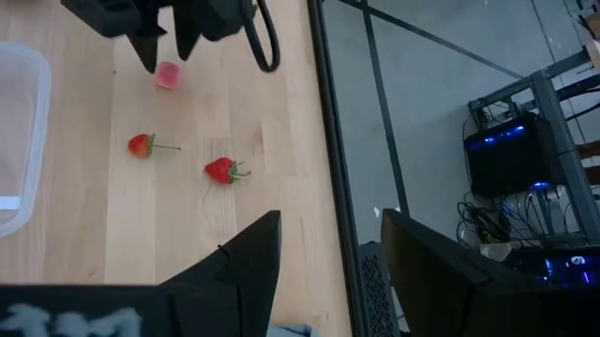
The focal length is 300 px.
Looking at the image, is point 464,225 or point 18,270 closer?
point 18,270

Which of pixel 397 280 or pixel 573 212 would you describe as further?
pixel 573 212

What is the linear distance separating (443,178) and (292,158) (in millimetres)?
1961

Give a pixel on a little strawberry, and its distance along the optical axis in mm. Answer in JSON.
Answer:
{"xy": [221, 170], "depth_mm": 369}

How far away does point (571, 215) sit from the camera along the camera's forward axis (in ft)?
7.04

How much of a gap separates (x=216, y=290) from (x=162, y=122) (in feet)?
1.19

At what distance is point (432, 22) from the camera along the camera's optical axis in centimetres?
271.1

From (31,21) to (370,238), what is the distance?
1564 millimetres

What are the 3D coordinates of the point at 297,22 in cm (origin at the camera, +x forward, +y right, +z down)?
(53.9, -0.4, -26.4)

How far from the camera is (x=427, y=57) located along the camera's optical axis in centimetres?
250.2

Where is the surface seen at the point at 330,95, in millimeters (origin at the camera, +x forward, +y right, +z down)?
(512, 51, -126)

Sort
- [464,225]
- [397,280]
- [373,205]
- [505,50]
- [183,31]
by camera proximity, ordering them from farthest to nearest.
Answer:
[505,50] → [464,225] → [373,205] → [183,31] → [397,280]

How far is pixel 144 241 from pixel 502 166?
243.0cm

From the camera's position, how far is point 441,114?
2349mm

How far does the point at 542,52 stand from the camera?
396.8cm

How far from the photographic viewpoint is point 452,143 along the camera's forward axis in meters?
2.31

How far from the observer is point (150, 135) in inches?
14.18

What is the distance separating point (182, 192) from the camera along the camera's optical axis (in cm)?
36.3
